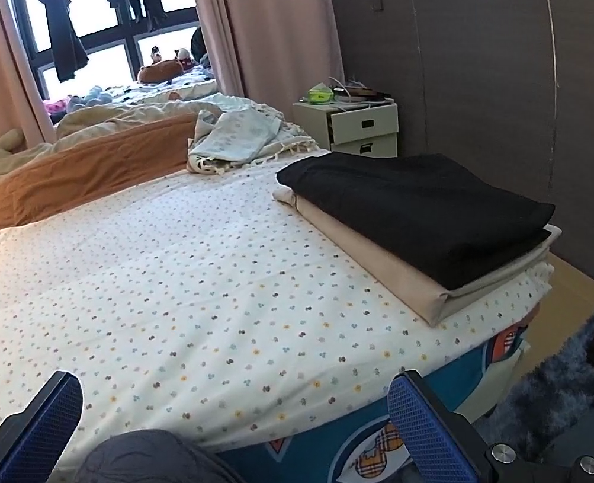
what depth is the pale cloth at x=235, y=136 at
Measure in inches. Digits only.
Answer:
42.1
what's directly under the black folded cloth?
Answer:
a beige folded cloth
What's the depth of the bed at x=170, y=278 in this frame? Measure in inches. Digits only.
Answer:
20.6
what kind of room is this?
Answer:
a bedroom
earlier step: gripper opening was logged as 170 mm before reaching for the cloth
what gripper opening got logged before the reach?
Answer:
it was logged as 170 mm.
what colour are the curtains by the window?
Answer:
the curtains are a dusty pink.
